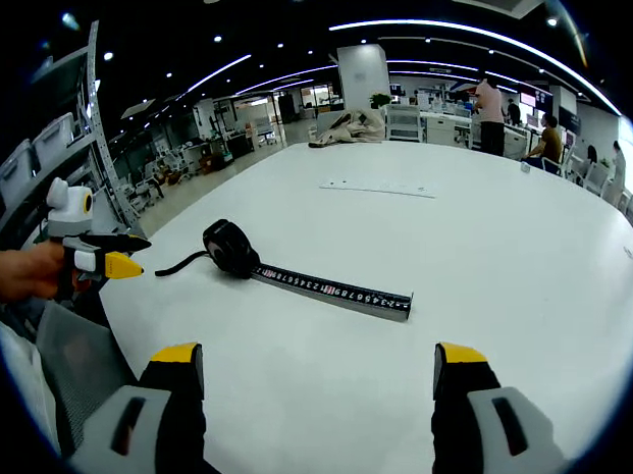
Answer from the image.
The spot at pixel (305, 129) has a depth from the camera of 504 cm.
Straight-line distance, the spot at pixel (205, 300) to the spot at pixel (370, 118): 115 cm.
Comparing the spot at pixel (314, 408) and the spot at pixel (370, 118), the more distant object is the spot at pixel (370, 118).
Between the spot at pixel (272, 386) and the spot at pixel (212, 219), the one that comes first in depth is the spot at pixel (272, 386).
The vector from the spot at pixel (272, 386) to the spot at pixel (168, 329) has a length of 20 cm.
Measured from the camera, the spot at pixel (168, 329) is 25 cm away.
The camera's distance to the spot at pixel (205, 300) comes out to 30 cm.
